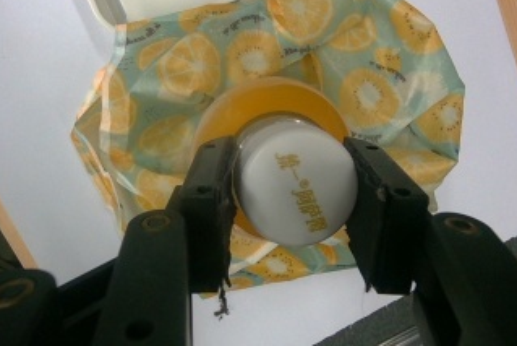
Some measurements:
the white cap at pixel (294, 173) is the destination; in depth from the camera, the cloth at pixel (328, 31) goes closer
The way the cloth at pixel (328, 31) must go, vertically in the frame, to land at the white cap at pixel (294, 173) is down.
